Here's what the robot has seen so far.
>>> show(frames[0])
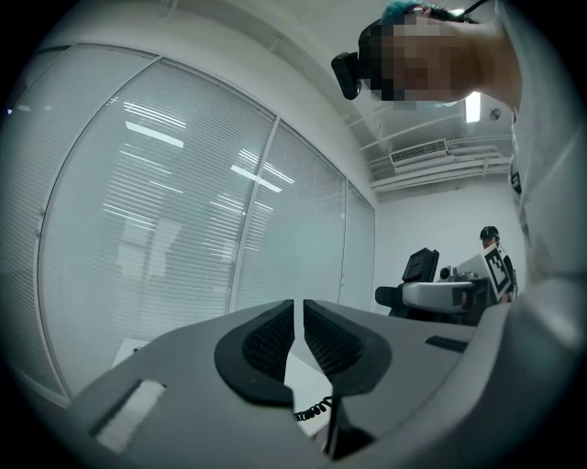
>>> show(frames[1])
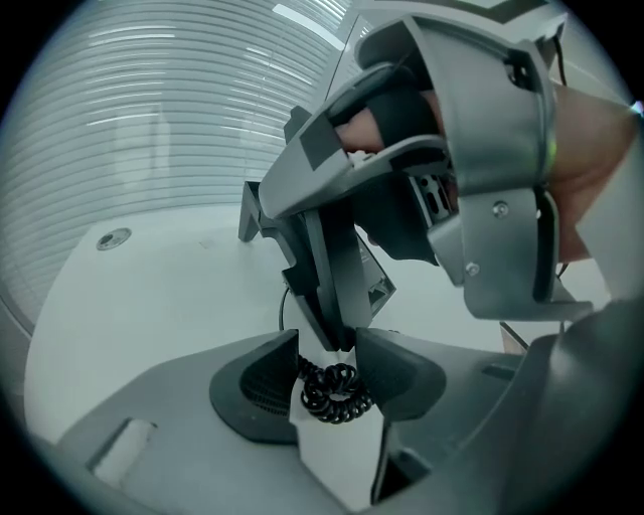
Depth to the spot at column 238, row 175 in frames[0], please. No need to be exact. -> Approximately 76 cm
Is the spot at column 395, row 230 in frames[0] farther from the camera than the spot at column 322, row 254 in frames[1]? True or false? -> True
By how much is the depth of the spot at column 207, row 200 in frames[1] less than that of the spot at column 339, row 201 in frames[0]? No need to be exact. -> 118 cm
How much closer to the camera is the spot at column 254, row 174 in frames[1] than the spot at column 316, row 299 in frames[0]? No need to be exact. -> 78 cm
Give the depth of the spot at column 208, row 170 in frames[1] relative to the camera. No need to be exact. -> Approximately 27 cm
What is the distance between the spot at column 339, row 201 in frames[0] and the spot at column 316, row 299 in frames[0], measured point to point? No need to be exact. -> Approximately 104 cm
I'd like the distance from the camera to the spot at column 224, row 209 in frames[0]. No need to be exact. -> Approximately 70 cm
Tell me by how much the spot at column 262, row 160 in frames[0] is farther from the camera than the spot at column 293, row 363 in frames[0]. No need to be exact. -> Approximately 33 cm
